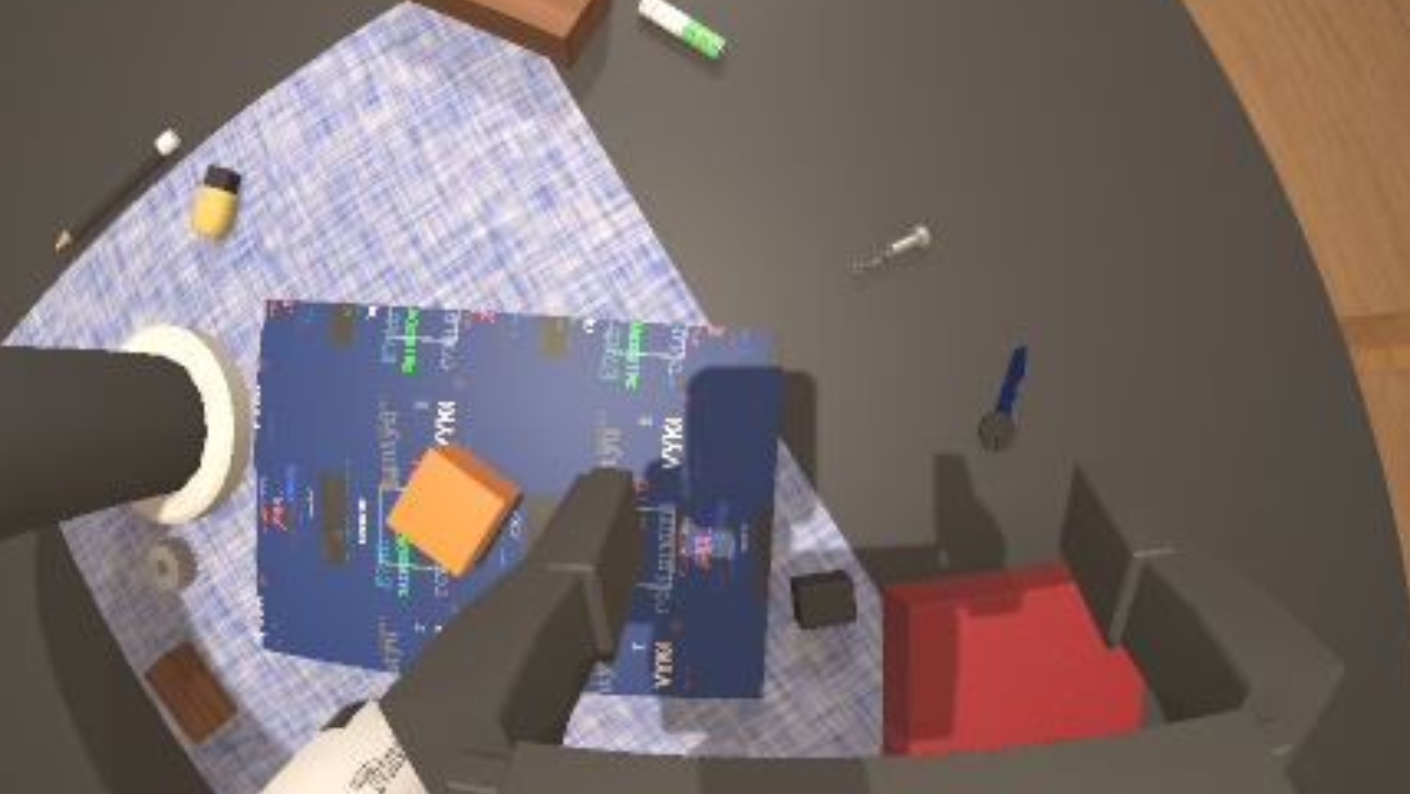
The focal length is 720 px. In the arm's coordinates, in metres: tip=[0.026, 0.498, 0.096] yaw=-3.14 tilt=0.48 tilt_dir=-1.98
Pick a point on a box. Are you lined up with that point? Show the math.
Box: pixel (999, 663)
Where the gripper would land: (752, 454)
Gap right in the picture ~ 0.102 m
Gap up in the picture ~ -0.092 m
Picture right, in the arm's axes = (cos(yaw), sin(yaw)) = (cos(-3.14), sin(-3.14)) = (-1.000, -0.002)
Picture up, in the arm's axes = (-sin(yaw), cos(yaw)) = (0.002, -1.000)
Move = gap right * picture right + gap up * picture up = 0.102 * (-1.000, -0.002) + (-0.092) * (0.002, -1.000) = (-0.102, 0.092) m
Goal = tip + move = (0.026, 0.498) + (-0.102, 0.092) = (-0.076, 0.590) m
Distance to move = sqrt((-0.102)**2 + 0.092**2) = 0.137 m
Lined up (within 0.02 m)? 0.137 >= 0.02, so no
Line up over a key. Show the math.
Key: pixel (1003, 413)
Where the gripper would land: (752, 454)
Gap right in the picture ~ 0.119 m
Gap up in the picture ~ 0.014 m
Picture right, in the arm's axes = (cos(yaw), sin(yaw)) = (cos(-3.14), sin(-3.14)) = (-1.000, -0.002)
Picture up, in the arm's axes = (-sin(yaw), cos(yaw)) = (0.002, -1.000)
Move = gap right * picture right + gap up * picture up = 0.119 * (-1.000, -0.002) + 0.014 * (0.002, -1.000) = (-0.119, -0.014) m
Goal = tip + move = (0.026, 0.498) + (-0.119, -0.014) = (-0.093, 0.484) m
Distance to move = sqrt((-0.119)**2 + (-0.014)**2) = 0.120 m
Lined up before the move (within 0.02 m)? 0.120 >= 0.02, so no
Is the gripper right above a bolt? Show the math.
Bolt: pixel (894, 248)
Where the gripper would land: (752, 454)
Gap right in the picture ~ 0.065 m
Gap up in the picture ~ 0.087 m
Picture right, in the arm's axes = (cos(yaw), sin(yaw)) = (cos(-3.14), sin(-3.14)) = (-1.000, -0.002)
Picture up, in the arm's axes = (-sin(yaw), cos(yaw)) = (0.002, -1.000)
Move = gap right * picture right + gap up * picture up = 0.065 * (-1.000, -0.002) + 0.087 * (0.002, -1.000) = (-0.065, -0.087) m
Goal = tip + move = (0.026, 0.498) + (-0.065, -0.087) = (-0.039, 0.411) m
Distance to move = sqrt((-0.065)**2 + (-0.087)**2) = 0.109 m
Lined up (within 0.02 m)? 0.109 >= 0.02, so no
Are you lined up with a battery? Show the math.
Battery: pixel (683, 28)
Where the gripper would land: (752, 454)
Gap right in the picture ~ -0.030 m
Gap up in the picture ~ 0.187 m
Picture right, in the arm's axes = (cos(yaw), sin(yaw)) = (cos(-3.14), sin(-3.14)) = (-1.000, -0.002)
Picture up, in the arm's axes = (-sin(yaw), cos(yaw)) = (0.002, -1.000)
Move = gap right * picture right + gap up * picture up = -0.030 * (-1.000, -0.002) + 0.187 * (0.002, -1.000) = (0.030, -0.187) m
Goal = tip + move = (0.026, 0.498) + (0.030, -0.187) = (0.056, 0.311) m
Distance to move = sqrt(0.030**2 + (-0.187)**2) = 0.189 m
Lined up (within 0.02 m)? 0.189 >= 0.02, so no
